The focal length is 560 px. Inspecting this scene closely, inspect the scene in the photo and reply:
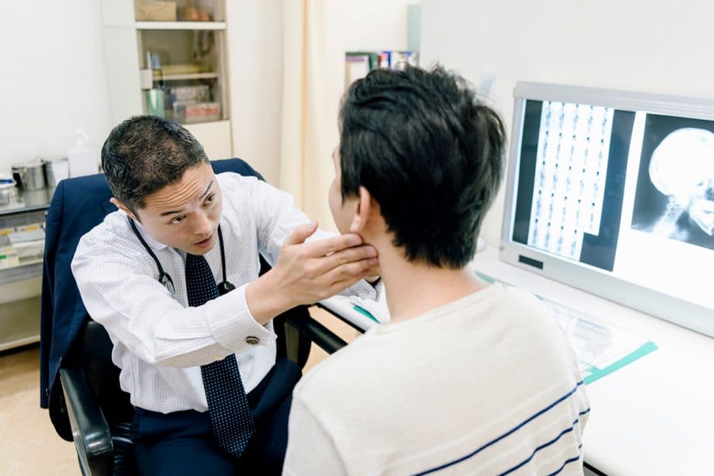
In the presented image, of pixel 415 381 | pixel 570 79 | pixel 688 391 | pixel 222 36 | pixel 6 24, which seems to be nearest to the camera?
pixel 415 381

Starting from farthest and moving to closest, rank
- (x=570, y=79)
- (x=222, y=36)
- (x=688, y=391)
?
(x=222, y=36) > (x=570, y=79) > (x=688, y=391)

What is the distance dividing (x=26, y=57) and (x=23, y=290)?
3.73ft

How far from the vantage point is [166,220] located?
1.19 meters

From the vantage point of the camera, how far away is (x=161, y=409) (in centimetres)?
131

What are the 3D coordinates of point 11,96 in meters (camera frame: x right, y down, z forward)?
(-1.63, -0.67, 2.63)

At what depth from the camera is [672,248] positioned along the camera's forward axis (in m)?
1.40

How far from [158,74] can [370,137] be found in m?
2.54

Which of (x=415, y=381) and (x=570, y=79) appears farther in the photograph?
(x=570, y=79)

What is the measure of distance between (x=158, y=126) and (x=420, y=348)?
2.63ft

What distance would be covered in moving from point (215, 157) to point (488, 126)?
8.51 feet

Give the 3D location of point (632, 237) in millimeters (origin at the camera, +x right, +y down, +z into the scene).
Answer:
(729, -2, 1477)

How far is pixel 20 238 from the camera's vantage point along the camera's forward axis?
2424 millimetres

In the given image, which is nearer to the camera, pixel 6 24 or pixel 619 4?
pixel 619 4

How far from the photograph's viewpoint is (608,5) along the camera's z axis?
1.60m

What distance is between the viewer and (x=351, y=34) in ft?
12.1

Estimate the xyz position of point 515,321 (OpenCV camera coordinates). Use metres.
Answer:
(0.22, 0.12, 0.78)

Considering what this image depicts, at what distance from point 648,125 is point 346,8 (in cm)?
264

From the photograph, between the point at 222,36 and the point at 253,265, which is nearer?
the point at 253,265

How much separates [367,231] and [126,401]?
0.99 meters

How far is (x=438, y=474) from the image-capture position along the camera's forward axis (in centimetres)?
70

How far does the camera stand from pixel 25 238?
243 cm

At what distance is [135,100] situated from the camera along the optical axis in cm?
286
